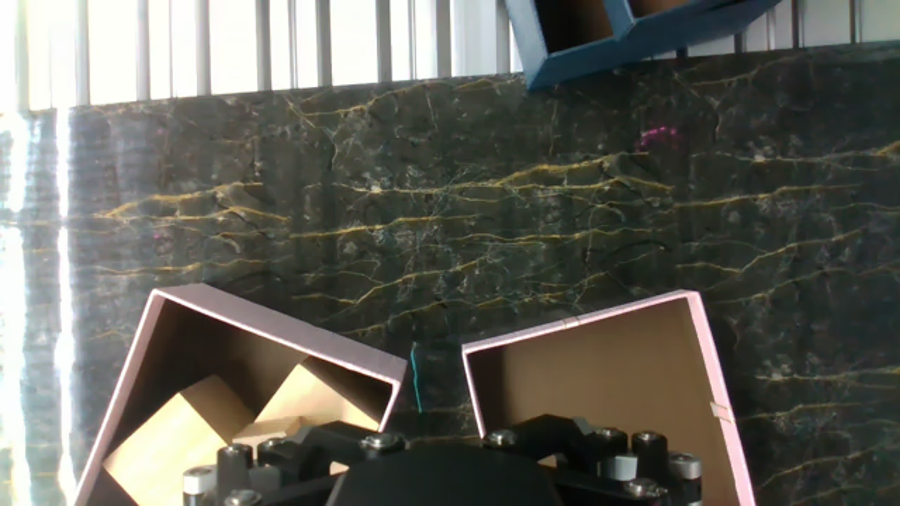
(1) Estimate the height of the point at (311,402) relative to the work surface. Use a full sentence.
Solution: Relative to the work surface, the height of the point at (311,402) is 0.060m.
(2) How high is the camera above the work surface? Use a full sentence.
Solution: The camera is 0.428m above the work surface.
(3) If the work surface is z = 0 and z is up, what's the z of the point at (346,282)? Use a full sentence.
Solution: Relative to the work surface, the height of the point at (346,282) is 0.000m.
